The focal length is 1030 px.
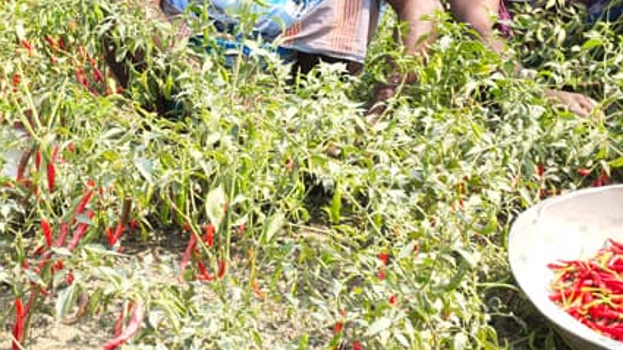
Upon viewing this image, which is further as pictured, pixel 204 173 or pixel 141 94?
pixel 141 94

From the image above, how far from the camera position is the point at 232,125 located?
229cm

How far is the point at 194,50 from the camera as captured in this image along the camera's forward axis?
2593mm

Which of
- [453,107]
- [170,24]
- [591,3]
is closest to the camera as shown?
[170,24]

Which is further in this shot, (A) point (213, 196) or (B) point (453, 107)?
(B) point (453, 107)

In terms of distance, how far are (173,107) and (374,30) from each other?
2.86 ft

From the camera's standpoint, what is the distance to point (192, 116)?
8.12 feet

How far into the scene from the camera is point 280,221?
216 centimetres

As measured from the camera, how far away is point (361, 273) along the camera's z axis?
2.04 meters

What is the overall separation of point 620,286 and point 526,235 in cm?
25

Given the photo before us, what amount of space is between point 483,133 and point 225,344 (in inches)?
40.3

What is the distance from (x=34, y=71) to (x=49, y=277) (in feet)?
2.57

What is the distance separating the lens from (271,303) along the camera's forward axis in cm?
271

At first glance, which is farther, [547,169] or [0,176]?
[547,169]

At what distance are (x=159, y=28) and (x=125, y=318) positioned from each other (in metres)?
0.77

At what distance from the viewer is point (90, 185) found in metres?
2.30

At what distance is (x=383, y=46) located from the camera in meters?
3.20

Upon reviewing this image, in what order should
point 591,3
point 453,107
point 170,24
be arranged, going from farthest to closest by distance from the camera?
point 591,3, point 453,107, point 170,24

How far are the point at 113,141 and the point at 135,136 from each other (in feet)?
0.38

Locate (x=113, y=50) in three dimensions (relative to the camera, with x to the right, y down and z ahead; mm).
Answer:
(-605, -380, 3090)

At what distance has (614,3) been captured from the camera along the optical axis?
3673 mm

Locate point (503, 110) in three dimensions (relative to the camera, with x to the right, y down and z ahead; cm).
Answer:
(55, -19, 311)

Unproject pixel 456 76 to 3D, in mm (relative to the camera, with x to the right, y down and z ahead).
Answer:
(419, -290, 3080)
